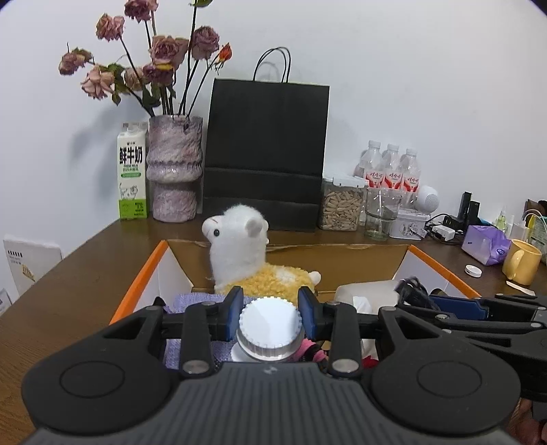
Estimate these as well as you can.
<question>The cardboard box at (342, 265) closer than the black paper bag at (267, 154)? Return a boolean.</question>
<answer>True</answer>
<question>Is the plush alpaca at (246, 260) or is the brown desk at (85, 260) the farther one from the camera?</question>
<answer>The brown desk.</answer>
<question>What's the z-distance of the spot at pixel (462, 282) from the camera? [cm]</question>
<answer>22.4 centimetres.</answer>
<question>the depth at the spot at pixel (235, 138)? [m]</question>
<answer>0.514 metres.</answer>
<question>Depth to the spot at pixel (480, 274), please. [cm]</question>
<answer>38.6 centimetres.</answer>
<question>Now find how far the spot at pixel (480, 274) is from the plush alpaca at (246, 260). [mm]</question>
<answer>479 millimetres.</answer>
